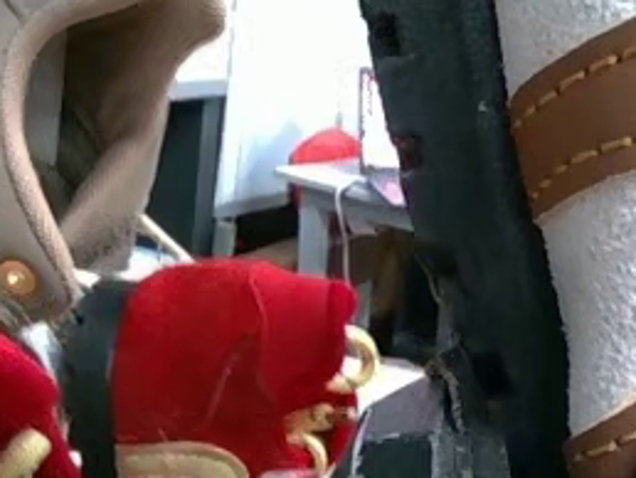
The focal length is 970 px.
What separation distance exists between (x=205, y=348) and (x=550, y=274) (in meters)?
0.174

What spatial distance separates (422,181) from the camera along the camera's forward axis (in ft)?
0.265

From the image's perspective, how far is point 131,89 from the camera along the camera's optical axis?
0.286 m

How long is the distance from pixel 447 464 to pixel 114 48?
228 millimetres

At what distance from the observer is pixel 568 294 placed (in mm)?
74

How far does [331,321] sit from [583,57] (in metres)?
0.180

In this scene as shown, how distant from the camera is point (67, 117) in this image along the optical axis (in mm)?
294

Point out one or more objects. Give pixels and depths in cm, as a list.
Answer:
- tan shoe [13,62]: 23.4 cm

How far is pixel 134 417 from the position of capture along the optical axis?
0.244 m

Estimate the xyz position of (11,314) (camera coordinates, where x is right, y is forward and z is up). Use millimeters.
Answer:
(-70, 238, -18)

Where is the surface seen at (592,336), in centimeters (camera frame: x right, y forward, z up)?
(2.1, 7.2, -0.7)

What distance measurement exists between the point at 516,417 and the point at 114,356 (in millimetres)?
177

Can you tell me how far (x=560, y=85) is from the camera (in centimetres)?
7.3

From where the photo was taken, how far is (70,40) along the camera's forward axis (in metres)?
0.283

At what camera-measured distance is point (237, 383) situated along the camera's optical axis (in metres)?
0.242
